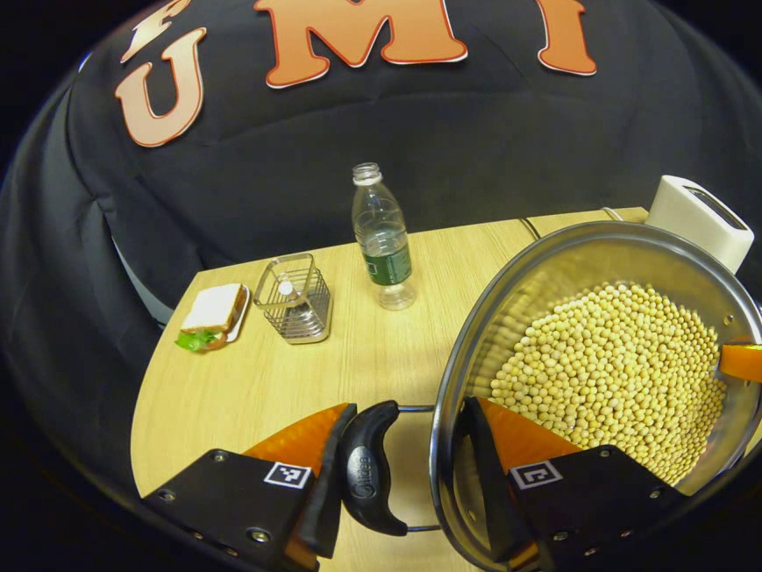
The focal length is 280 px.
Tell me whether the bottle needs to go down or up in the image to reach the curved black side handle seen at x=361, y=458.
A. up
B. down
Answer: B
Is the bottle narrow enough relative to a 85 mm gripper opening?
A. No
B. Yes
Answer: B
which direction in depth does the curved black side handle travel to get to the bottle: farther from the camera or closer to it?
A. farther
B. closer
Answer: A
